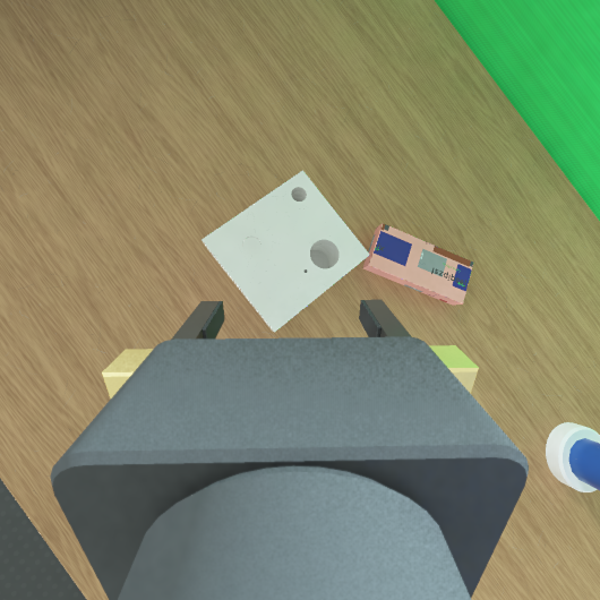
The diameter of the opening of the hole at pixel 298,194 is 0.020 m.
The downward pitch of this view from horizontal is 80°.
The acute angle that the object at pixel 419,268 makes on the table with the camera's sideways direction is 20°.
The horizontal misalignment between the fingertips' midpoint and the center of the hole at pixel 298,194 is 0.155 m.
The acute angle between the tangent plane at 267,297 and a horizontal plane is 0°.
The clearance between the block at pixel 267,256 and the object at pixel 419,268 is 0.013 m.
